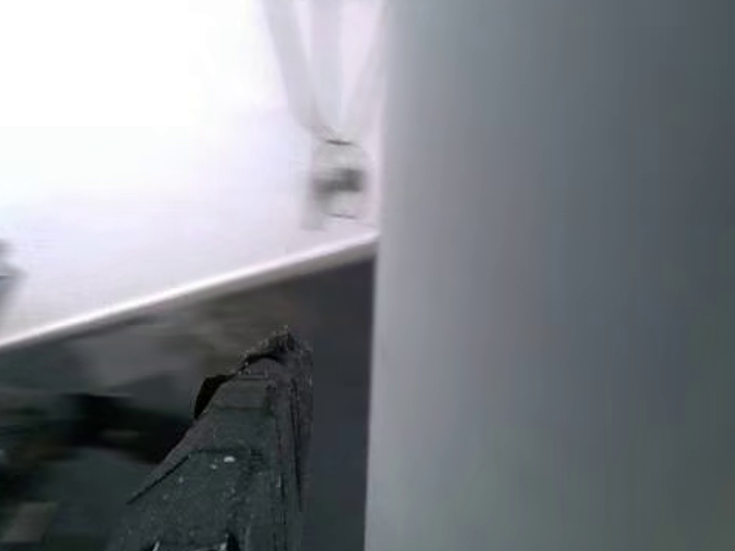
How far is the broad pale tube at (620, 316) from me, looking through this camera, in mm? 49 mm
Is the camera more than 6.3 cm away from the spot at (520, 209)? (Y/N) N
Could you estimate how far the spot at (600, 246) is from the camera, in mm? 48 mm
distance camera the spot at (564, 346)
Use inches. 2.0 in
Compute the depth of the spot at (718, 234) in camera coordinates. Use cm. 4.5 cm
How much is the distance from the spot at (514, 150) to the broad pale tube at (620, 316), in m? 0.018 m
